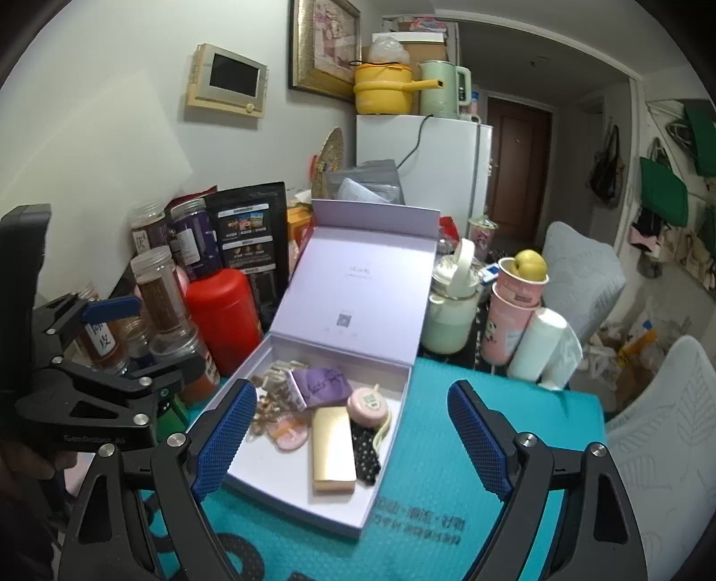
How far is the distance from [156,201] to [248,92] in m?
0.380

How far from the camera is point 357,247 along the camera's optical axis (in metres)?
0.458

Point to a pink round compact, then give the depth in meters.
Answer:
(367, 402), 0.314 meters

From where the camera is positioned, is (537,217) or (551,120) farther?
(537,217)

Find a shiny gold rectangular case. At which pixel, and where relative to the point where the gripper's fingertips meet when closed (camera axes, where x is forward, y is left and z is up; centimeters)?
(334, 449), offset (14.2, 2.1, -12.2)

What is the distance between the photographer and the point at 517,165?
2816mm

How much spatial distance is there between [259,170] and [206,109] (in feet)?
0.781

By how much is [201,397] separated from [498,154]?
12.925 feet

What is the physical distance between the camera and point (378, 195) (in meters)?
0.590

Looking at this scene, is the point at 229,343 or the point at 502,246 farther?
the point at 502,246

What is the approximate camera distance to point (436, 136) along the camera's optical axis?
81.0 centimetres

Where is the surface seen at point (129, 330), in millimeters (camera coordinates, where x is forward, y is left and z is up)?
(315, 336, -38)

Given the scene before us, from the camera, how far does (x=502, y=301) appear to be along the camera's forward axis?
376 mm

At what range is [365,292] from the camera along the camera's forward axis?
415 millimetres

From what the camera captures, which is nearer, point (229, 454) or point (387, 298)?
point (229, 454)

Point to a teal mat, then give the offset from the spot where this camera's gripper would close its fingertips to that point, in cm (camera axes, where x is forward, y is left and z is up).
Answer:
(455, 477), offset (14.0, -12.3, -17.1)

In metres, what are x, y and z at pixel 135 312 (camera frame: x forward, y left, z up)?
(0.185, 0.188, -0.006)

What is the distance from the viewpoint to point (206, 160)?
468 millimetres

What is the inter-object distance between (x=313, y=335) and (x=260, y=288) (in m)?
0.138

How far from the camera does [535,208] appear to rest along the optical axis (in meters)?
2.959
